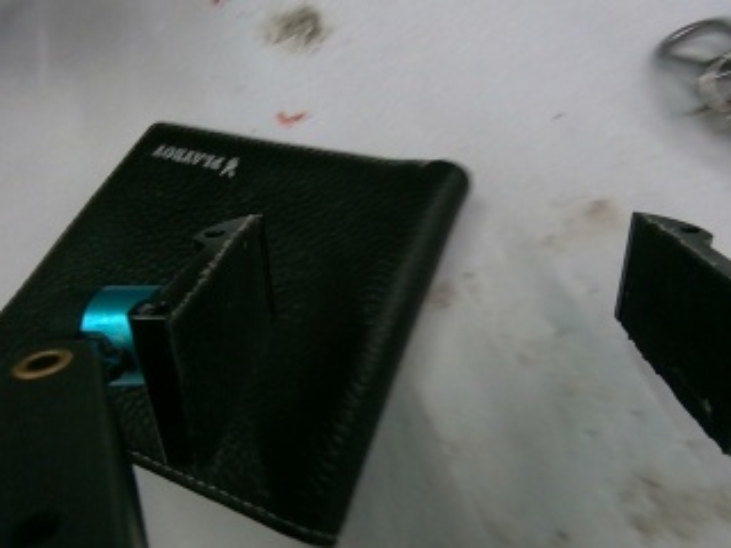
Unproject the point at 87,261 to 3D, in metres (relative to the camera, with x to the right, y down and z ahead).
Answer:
(-0.084, -0.004, 0.158)

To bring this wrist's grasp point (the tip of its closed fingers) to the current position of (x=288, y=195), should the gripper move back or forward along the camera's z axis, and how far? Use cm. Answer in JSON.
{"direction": "forward", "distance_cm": 3.8}

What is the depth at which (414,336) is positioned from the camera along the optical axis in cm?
12.7

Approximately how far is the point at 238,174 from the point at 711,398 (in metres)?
0.14

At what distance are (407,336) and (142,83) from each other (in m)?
0.17

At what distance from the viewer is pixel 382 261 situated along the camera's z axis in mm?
129

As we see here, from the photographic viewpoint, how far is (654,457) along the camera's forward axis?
100 mm

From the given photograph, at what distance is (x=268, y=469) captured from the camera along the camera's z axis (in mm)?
112

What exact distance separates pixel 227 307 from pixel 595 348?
8.4 cm

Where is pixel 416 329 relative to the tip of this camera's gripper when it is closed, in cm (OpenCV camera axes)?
(-0.4, 0.6, 1.7)

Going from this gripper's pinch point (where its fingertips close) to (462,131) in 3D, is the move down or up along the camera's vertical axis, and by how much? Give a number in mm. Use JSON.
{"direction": "up", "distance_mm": 55}

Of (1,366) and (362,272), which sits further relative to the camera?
(362,272)

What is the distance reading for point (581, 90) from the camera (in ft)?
0.52

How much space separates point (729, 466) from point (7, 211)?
23.6 centimetres

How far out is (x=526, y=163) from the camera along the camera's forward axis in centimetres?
14.7

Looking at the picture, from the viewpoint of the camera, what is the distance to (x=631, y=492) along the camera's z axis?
0.10 metres

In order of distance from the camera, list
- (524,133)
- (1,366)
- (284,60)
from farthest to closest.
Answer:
1. (284,60)
2. (524,133)
3. (1,366)

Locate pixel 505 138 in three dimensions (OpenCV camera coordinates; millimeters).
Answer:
(45, -43, 154)

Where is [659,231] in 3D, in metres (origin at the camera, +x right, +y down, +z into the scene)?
(0.054, -0.008, 0.087)

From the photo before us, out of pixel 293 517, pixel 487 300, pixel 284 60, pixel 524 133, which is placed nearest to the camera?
pixel 293 517

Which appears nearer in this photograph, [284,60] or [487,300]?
[487,300]

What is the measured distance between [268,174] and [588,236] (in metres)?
0.10

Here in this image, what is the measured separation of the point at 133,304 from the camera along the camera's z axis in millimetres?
83

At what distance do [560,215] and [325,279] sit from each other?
6.8 centimetres

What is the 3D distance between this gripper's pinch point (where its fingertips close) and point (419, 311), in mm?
18

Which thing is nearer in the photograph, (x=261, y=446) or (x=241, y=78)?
(x=261, y=446)

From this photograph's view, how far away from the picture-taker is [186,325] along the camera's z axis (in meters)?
0.08
